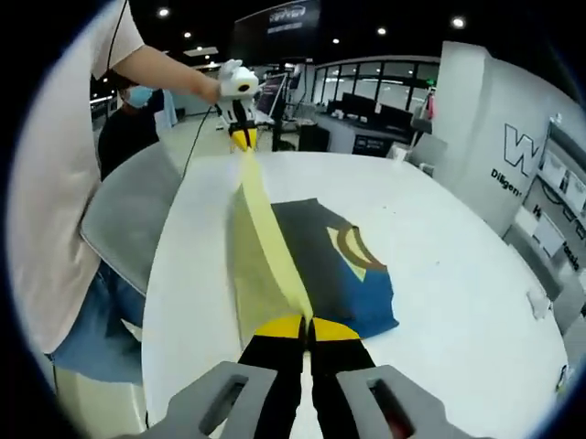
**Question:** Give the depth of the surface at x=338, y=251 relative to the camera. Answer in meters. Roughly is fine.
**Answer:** 0.37

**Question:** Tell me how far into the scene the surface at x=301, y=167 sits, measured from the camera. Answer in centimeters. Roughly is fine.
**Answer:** 69

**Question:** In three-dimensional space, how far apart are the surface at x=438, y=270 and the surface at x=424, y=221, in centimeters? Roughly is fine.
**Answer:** 20

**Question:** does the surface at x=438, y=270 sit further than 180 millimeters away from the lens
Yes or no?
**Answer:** yes

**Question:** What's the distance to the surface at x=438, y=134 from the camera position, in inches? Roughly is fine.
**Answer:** 74

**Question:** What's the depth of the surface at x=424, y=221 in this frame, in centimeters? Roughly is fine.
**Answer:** 52

